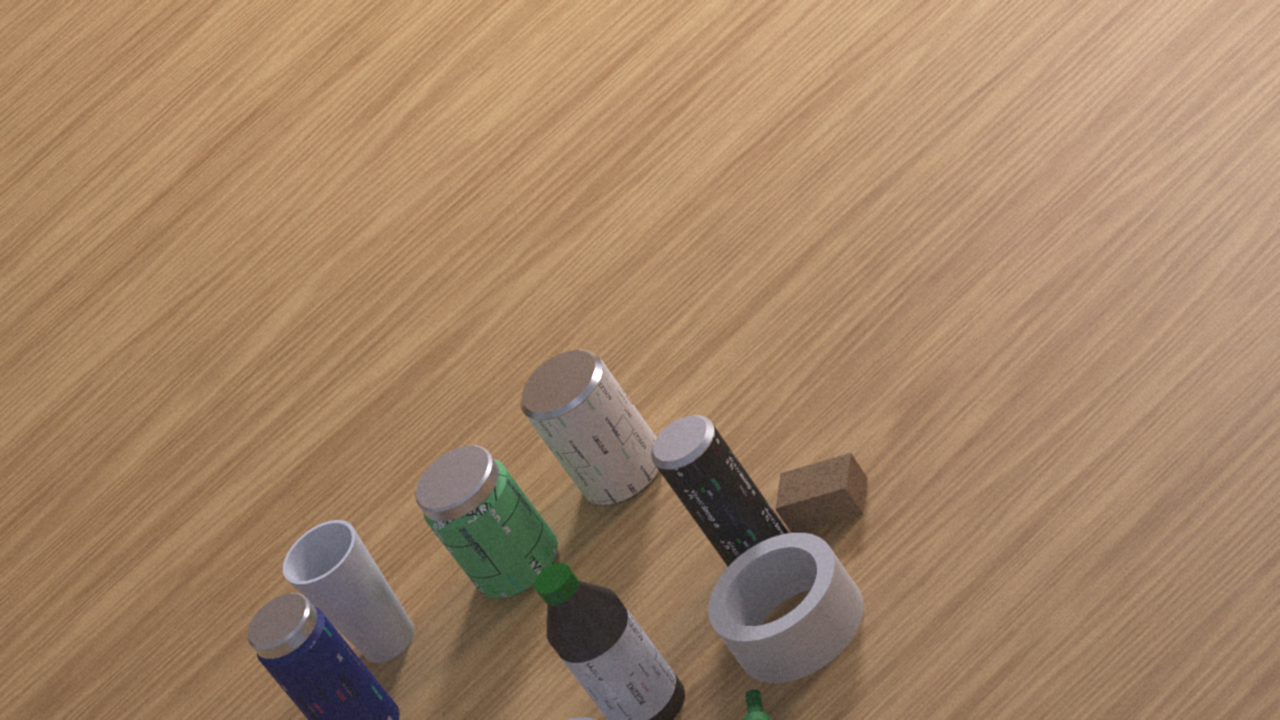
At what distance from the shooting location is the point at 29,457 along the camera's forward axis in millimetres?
3826

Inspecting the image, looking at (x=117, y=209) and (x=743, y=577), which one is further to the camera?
(x=117, y=209)

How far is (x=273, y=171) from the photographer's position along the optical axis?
13.019 feet

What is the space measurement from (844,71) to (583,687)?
0.731m

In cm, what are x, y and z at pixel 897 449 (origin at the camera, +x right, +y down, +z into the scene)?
(19.6, 6.8, 322.3)

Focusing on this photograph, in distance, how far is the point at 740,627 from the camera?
10.134 feet

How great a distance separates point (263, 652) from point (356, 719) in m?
0.097

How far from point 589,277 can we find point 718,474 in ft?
1.612

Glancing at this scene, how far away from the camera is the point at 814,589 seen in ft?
10.098

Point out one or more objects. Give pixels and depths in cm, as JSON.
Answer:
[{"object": "box", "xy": [821, 493], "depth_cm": 318.1}]

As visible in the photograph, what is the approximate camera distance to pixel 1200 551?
2977 millimetres

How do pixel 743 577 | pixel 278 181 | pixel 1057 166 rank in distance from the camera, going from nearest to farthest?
pixel 743 577 < pixel 1057 166 < pixel 278 181

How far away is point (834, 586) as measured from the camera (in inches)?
121.20

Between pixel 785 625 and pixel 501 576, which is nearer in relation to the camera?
pixel 785 625

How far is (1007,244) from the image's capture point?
10.940ft

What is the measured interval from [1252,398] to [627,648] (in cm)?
48.9

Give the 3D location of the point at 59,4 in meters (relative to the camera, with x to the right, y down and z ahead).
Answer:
(-0.607, -0.372, 4.421)

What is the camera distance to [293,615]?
321.1 cm
